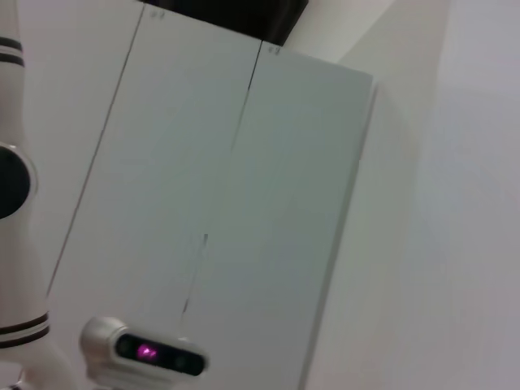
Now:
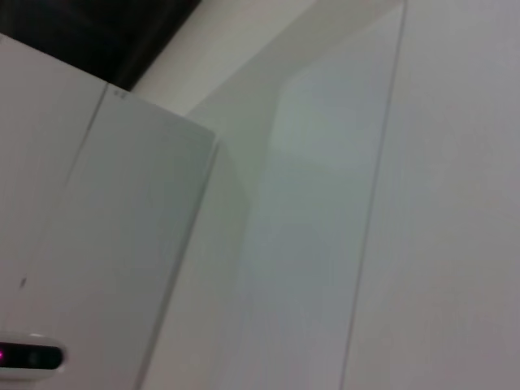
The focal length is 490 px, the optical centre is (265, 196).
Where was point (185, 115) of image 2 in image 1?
[339, 63]
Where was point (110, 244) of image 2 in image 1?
[277, 200]
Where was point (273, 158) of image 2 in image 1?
[441, 95]
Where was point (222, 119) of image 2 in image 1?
[379, 60]
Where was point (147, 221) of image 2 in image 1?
[309, 175]
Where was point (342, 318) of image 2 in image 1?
out of view
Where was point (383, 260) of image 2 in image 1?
out of view
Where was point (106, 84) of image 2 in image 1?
[260, 43]
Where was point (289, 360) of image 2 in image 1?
[475, 314]
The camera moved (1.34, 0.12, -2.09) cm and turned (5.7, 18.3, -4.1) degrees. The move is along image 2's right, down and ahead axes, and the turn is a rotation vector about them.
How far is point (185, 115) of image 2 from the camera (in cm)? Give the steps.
Match in image 1: (339, 63)
Lens distortion: small
Corrected for the turn = (339, 63) rotated by (-5.7, -18.3, 4.1) degrees = (189, 114)
Shift in x = 189 - 185 = 4 px, too small to triangulate
Depth: about 190.4 cm
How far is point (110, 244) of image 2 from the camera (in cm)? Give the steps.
Match in image 1: (277, 200)
Lens distortion: small
Corrected for the turn = (277, 200) rotated by (-5.7, -18.3, 4.1) degrees = (114, 246)
Shift in x = 114 - 110 = 4 px, too small to triangulate
Depth: about 134.3 cm
